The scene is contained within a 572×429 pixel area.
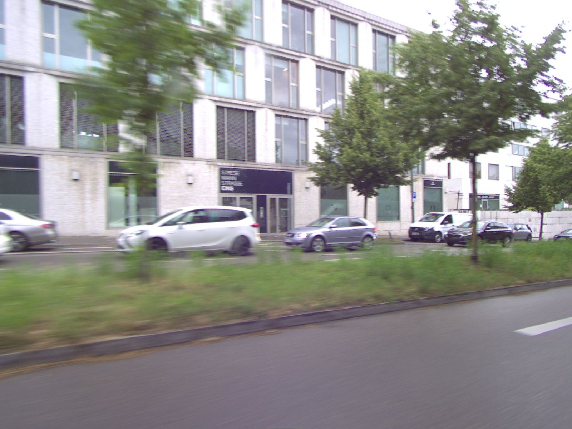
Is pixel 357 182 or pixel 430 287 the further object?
pixel 357 182

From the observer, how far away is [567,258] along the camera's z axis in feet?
35.3

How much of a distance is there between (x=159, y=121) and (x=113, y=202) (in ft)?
50.9

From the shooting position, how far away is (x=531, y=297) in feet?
21.9

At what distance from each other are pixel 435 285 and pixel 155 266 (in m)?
5.33

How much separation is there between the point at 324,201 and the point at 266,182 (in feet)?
67.7

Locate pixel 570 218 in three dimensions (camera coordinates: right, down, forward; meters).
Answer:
(36.61, 0.49, 45.41)

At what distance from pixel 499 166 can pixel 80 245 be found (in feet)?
161

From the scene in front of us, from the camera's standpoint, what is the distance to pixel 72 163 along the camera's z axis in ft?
59.9

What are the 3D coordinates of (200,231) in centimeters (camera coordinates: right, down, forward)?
(-275, 52, 1126)

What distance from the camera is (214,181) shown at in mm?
22052

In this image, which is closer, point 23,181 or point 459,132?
point 459,132

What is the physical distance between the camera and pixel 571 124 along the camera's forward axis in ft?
44.0

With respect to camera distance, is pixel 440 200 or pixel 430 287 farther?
pixel 440 200

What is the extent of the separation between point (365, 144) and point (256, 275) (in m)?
14.1

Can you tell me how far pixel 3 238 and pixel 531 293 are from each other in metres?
12.9

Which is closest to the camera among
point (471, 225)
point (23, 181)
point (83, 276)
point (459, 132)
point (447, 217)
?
point (83, 276)

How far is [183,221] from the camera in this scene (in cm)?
1098

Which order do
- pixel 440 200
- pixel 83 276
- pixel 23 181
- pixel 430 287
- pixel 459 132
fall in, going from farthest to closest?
pixel 440 200, pixel 23 181, pixel 459 132, pixel 430 287, pixel 83 276

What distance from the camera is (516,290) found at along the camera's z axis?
7742 millimetres

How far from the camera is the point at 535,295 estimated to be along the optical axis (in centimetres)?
736

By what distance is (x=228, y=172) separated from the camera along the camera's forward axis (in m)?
22.6

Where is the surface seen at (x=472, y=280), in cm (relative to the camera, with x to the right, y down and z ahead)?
(401, 137, 757)
